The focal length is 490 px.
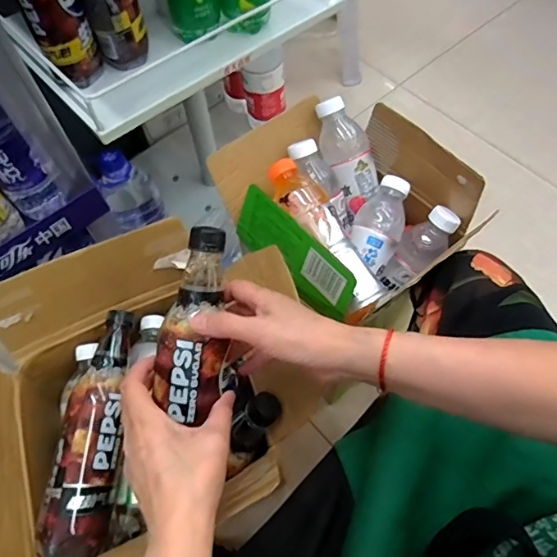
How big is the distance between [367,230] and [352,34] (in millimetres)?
808

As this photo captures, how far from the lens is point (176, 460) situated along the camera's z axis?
35.6cm

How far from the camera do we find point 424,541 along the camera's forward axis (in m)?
0.466

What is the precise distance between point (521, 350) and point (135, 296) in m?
0.405

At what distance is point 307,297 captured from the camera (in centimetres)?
61.3

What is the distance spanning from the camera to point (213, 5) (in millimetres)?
623

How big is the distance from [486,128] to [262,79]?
685 millimetres

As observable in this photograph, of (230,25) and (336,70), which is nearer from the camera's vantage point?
(230,25)

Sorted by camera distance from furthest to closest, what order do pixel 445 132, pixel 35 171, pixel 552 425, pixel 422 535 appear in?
pixel 445 132 > pixel 35 171 > pixel 422 535 > pixel 552 425

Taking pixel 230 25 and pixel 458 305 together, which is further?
pixel 230 25

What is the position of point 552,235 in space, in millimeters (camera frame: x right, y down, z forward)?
(629, -100, 1095)

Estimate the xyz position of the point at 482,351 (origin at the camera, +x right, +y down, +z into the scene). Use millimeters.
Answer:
(145, 51, 344)

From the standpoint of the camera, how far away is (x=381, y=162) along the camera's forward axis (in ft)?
2.357

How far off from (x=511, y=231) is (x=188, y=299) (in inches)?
37.20

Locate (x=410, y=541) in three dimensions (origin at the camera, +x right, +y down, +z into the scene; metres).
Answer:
(0.123, 0.243, 0.462)

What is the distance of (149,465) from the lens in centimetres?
35.6

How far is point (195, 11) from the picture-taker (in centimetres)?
62.1

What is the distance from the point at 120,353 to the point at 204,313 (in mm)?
181

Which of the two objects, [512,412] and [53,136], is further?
[53,136]

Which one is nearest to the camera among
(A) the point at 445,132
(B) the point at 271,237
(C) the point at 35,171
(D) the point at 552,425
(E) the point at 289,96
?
(D) the point at 552,425

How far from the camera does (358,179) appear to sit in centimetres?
68.7

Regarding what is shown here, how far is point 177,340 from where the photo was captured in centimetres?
39.8

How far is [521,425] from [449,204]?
387mm
